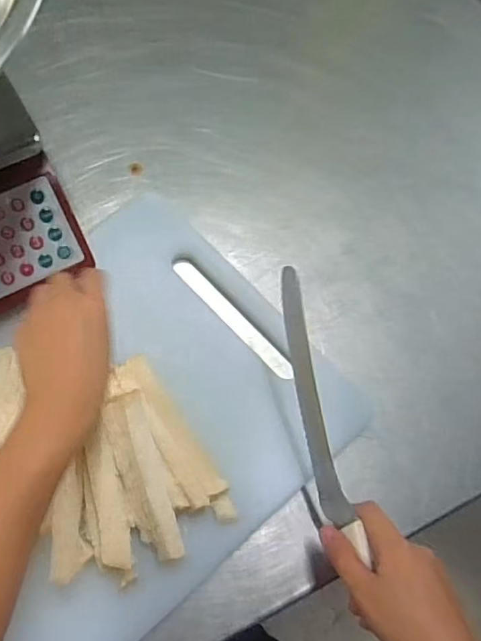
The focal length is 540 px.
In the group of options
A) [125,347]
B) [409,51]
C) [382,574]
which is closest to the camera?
[382,574]

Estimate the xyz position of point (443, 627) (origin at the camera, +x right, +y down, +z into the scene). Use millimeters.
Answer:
(126, 196, 344)

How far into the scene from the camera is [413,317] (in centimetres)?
54.0

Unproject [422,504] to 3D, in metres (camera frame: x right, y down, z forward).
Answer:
(0.150, 0.159, 0.471)

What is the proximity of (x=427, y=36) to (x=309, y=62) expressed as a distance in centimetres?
13.8

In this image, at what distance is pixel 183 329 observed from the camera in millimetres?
489

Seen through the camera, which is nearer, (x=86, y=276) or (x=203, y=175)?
(x=86, y=276)

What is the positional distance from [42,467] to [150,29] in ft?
1.761

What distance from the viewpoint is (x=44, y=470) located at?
1.039 feet

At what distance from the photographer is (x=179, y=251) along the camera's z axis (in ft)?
1.718

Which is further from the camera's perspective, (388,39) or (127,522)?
(388,39)

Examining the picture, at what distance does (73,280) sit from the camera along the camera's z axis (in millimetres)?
386

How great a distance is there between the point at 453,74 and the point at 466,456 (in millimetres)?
424

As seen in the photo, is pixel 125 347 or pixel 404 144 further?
pixel 404 144

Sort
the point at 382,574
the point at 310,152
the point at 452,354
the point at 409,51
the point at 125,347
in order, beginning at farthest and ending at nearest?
1. the point at 409,51
2. the point at 310,152
3. the point at 452,354
4. the point at 125,347
5. the point at 382,574

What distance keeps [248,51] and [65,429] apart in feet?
1.632

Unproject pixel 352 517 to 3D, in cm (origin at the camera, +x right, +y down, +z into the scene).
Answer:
(8.1, 15.0, 40.9)

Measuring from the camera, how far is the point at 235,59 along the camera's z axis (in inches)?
25.23

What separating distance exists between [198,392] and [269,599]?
0.181 meters

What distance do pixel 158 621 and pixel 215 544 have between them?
0.248 ft

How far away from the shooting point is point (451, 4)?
70.7cm

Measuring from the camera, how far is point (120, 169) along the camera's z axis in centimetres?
56.4

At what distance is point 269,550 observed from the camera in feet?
1.438
